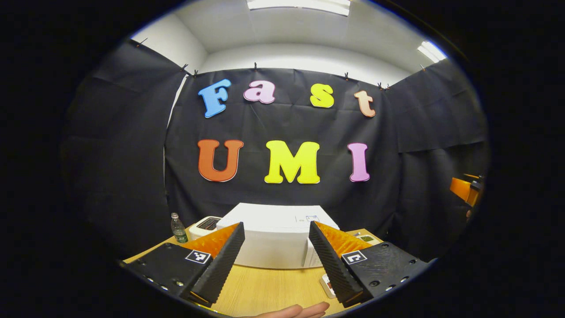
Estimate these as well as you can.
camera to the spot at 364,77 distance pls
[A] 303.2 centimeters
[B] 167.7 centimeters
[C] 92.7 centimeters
[C]
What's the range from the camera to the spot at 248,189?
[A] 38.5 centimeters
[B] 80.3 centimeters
[B]
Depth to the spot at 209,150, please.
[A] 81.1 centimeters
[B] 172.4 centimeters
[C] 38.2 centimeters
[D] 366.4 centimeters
[A]
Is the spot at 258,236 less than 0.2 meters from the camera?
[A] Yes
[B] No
[B]
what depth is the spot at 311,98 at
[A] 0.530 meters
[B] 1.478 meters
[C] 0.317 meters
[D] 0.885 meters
[D]
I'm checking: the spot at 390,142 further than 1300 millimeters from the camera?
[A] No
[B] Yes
[A]
